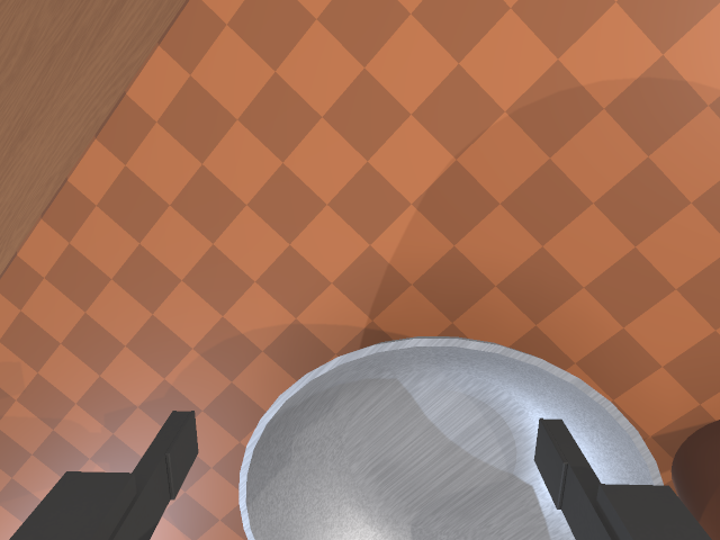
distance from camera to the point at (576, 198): 19.9 centimetres.
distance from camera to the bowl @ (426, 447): 24.2 centimetres.
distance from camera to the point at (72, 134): 88.0 centimetres.
